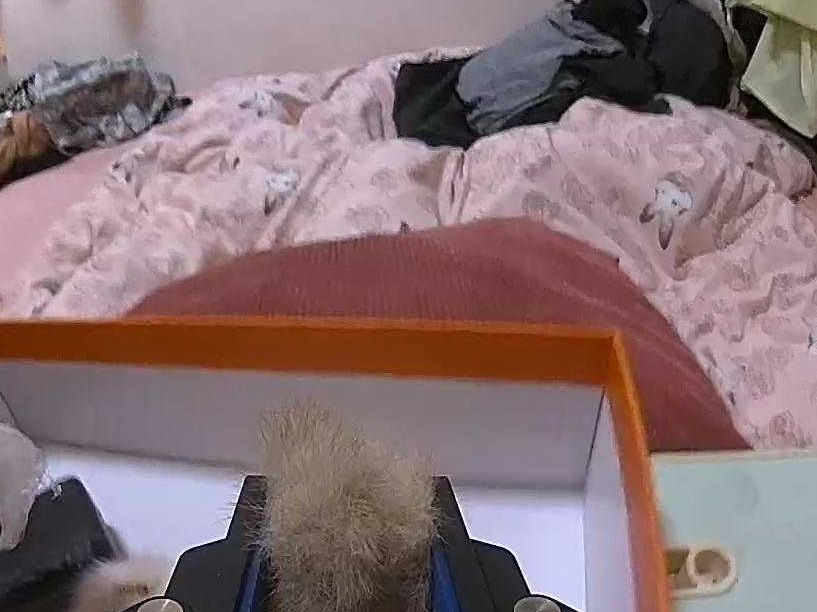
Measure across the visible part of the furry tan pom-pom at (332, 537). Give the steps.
Physical size ≈ 2.8 cm
Opposite edges: (261, 538), (433, 536)
Size in pixels = √((433 − 261)² + (538 − 536)²) = 172 px
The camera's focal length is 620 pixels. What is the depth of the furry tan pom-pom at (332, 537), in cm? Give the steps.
Depth = focal length × physical size / size in pixels = 620 × 2.8 / 172 = 10.1 cm
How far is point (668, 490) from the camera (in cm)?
19.5
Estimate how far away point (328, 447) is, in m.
0.109
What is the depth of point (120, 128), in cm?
129.1
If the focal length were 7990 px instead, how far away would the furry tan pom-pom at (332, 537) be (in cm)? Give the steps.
Depth = focal length × physical size / size in pixels = 7990 × 2.8 / 172 = 130.1 cm
